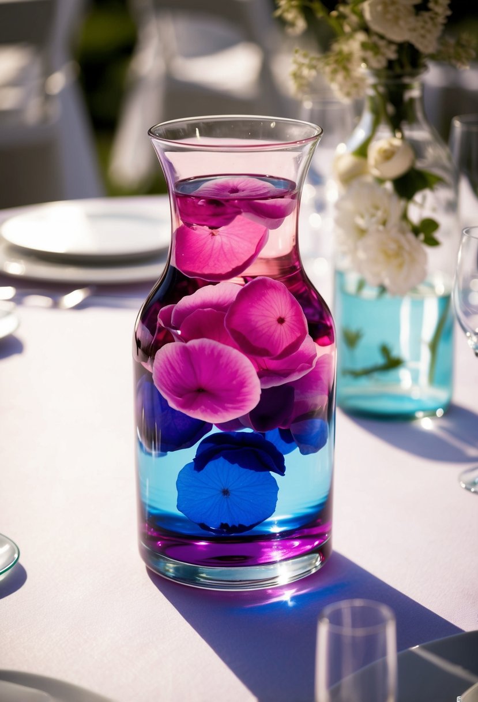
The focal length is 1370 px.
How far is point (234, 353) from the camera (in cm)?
55.9
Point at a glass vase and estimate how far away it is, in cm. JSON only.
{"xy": [234, 366], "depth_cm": 55.9}
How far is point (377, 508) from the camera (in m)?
0.656
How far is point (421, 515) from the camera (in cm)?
64.9
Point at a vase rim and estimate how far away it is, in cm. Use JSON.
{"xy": [230, 139], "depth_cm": 59.9}
